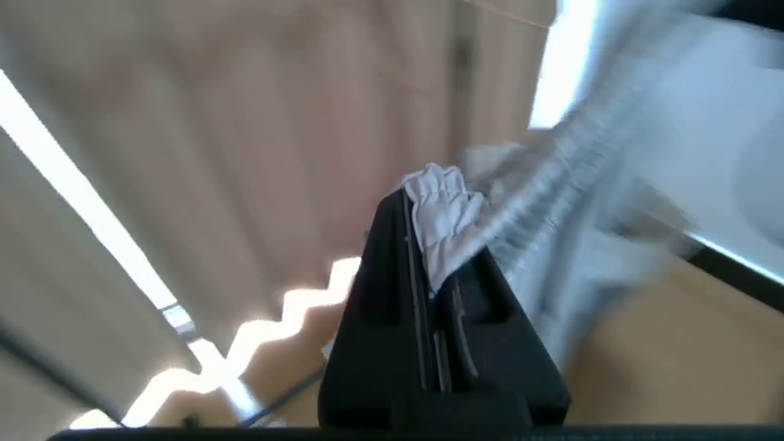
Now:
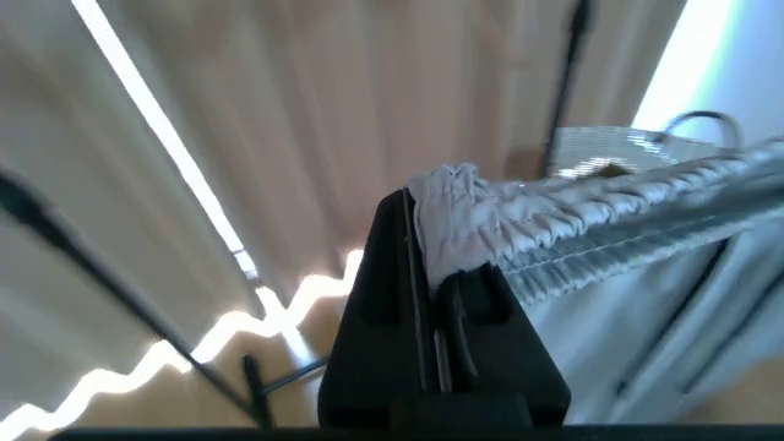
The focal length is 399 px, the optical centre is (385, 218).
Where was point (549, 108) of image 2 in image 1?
[454, 132]
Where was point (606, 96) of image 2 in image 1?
[501, 117]
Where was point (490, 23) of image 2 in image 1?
[389, 62]
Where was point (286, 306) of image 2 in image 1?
[224, 356]
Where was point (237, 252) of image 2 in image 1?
[165, 309]
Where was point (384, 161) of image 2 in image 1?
[307, 196]
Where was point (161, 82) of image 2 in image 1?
[65, 140]
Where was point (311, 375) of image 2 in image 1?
[261, 423]
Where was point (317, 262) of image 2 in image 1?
[255, 308]
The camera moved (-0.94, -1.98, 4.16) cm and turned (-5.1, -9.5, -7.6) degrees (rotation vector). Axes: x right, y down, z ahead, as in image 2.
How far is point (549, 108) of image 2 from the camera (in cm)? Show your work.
Match in image 1: (454, 132)
Lens distortion: small
Corrected for the turn = (454, 132) rotated by (5.1, 9.5, 7.6) degrees = (541, 104)
Parallax in x = 541 - 549 = -8 px, too small to triangulate
Depth by eye ≈ 109.3 cm
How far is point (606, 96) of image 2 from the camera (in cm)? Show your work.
Match in image 1: (501, 117)
Lens distortion: small
Corrected for the turn = (501, 117) rotated by (5.1, 9.5, 7.6) degrees = (598, 92)
Parallax in x = 598 - 606 = -8 px, too small to triangulate
Depth by eye ≈ 118.0 cm
